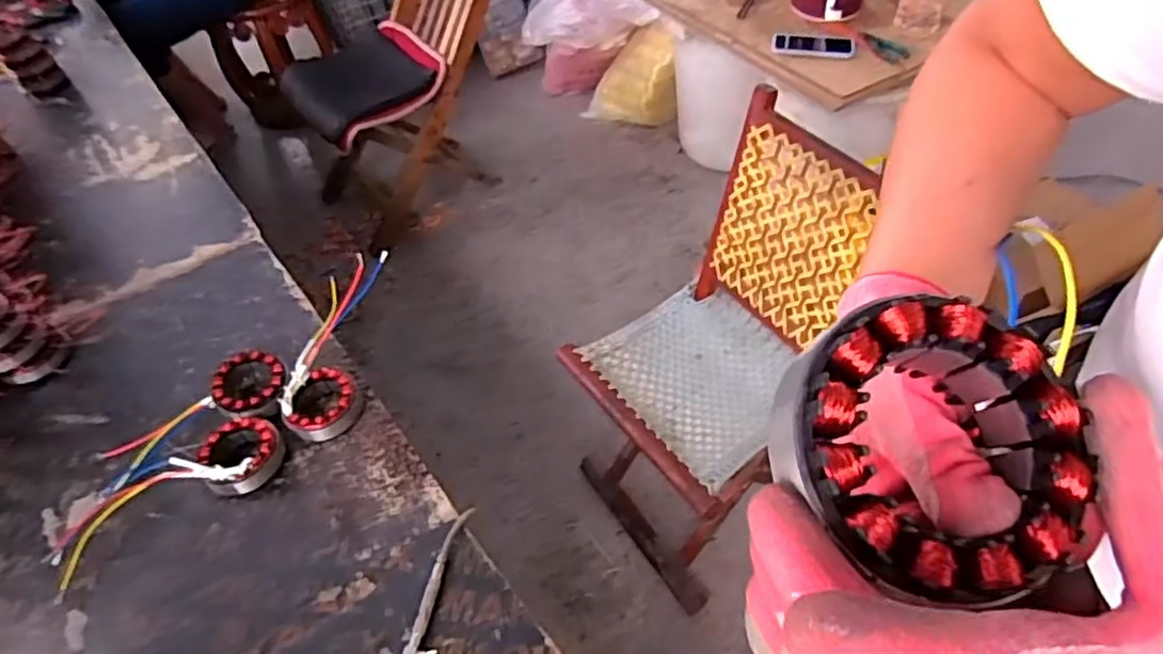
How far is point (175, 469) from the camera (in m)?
0.76
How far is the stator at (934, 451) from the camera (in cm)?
20.7
